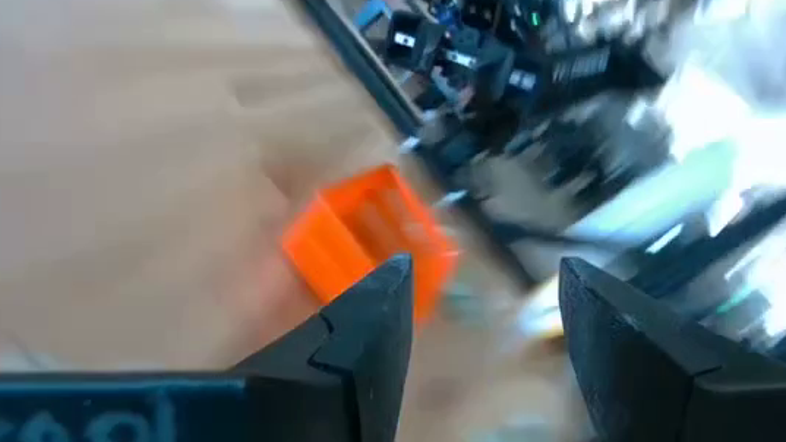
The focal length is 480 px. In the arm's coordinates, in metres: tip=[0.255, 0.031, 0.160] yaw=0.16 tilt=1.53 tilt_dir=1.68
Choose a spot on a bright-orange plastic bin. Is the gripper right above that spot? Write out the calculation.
Bright-orange plastic bin: pixel (366, 223)
Going straight down, the gripper lands: below the image
Error right in the image: about 0.063 m
Error up in the image: about 0.312 m
Image right, in the arm's axes = (cos(yaw), sin(yaw)) = (cos(0.16), sin(0.16)) = (0.987, 0.159)
Image up, in the arm's axes = (-sin(yaw), cos(yaw)) = (-0.159, 0.987)
Move = error right * image right + error up * image up = 0.063 * (0.987, 0.159) + 0.312 * (-0.159, 0.987) = (0.013, 0.318) m
New position = tip + move = (0.255, 0.031) + (0.013, 0.318) = (0.268, 0.349) m
Distance to move = sqrt(0.013^2 + 0.318^2) = 0.318 m
Lined up (within 0.02 m)? 0.318 >= 0.02, so no
